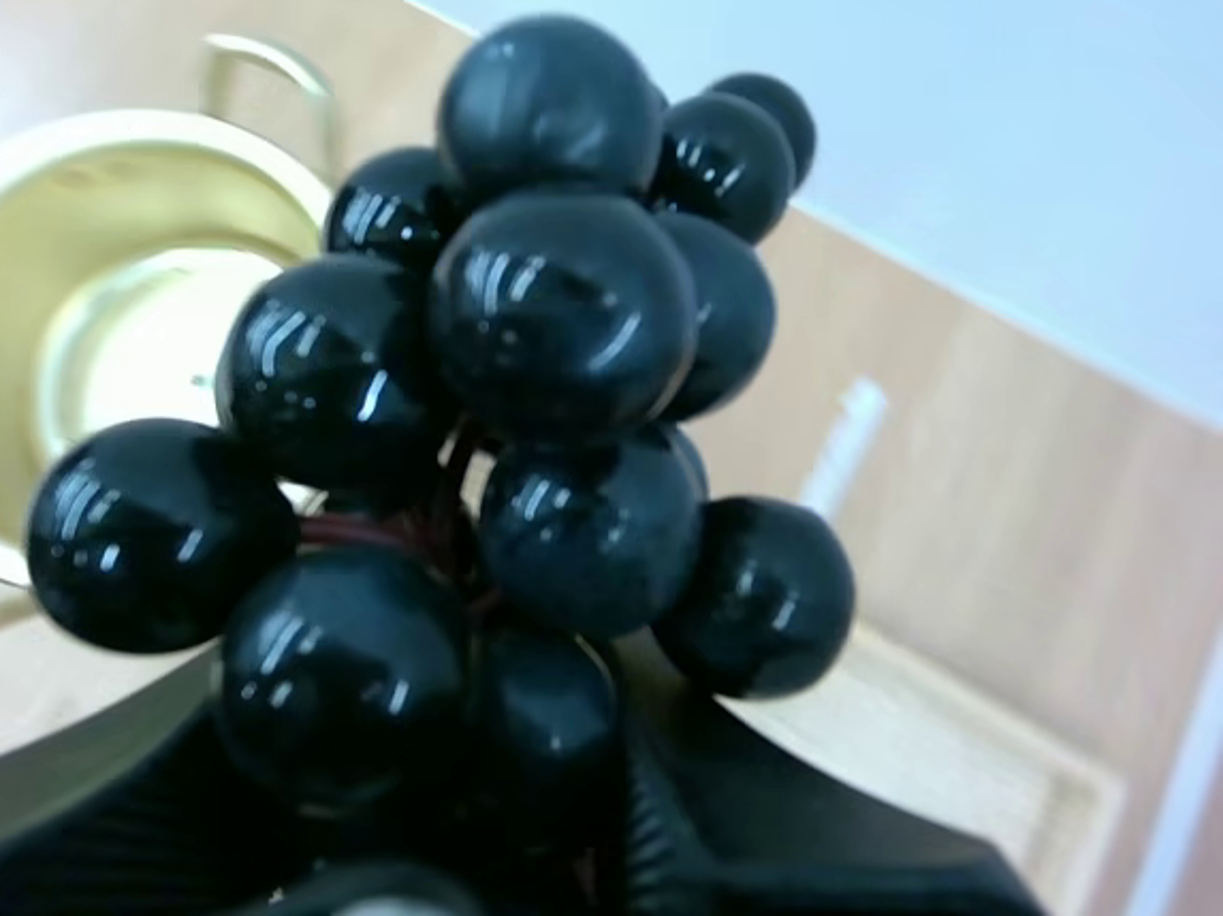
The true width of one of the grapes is one inch.
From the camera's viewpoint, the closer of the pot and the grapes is the grapes.
